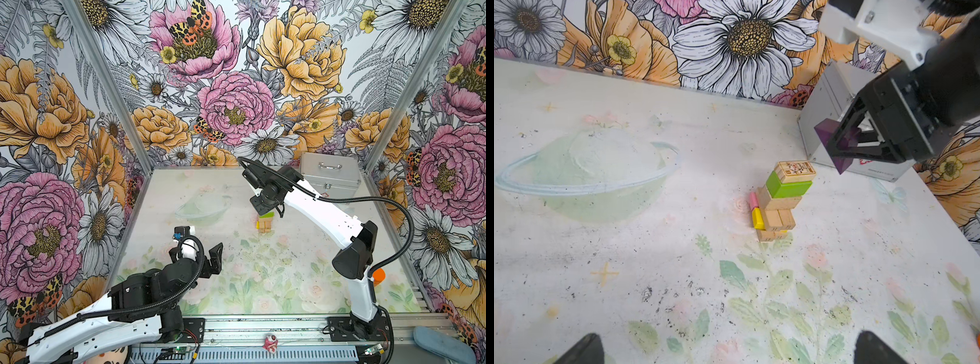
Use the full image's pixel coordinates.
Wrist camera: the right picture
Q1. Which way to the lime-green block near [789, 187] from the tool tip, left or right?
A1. Hmm, right.

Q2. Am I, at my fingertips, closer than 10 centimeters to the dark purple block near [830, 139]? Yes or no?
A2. No

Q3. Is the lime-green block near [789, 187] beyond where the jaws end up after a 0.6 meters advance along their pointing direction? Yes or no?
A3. No

